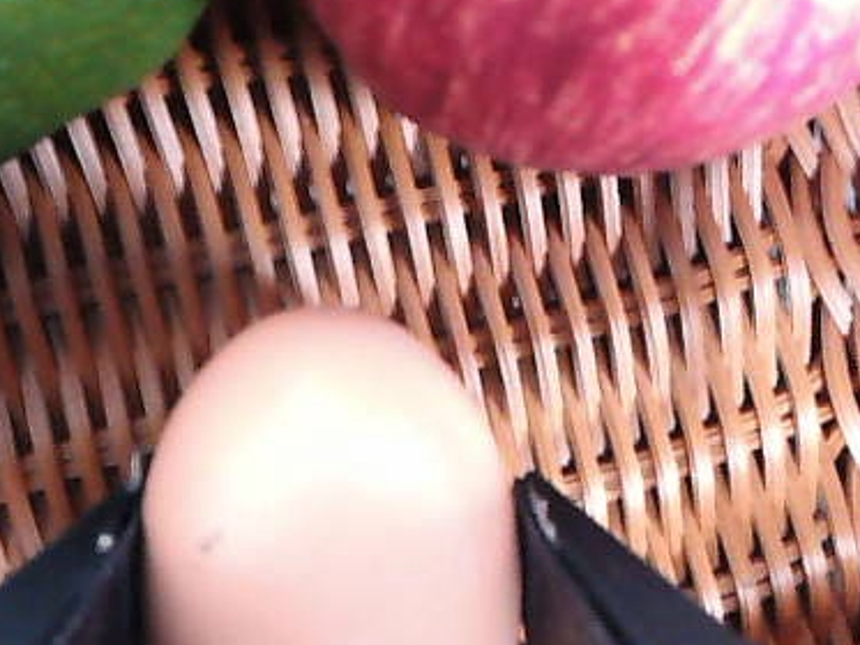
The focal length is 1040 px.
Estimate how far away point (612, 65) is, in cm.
8.0
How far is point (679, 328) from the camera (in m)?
0.145
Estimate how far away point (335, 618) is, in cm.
9.7
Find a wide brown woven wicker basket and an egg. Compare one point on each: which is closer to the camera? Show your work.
Wide brown woven wicker basket: pixel (768, 353), depth ≈ 14.5 cm
Egg: pixel (328, 526), depth ≈ 9.9 cm
Compare the depths: 9.9 < 14.5
Answer: egg
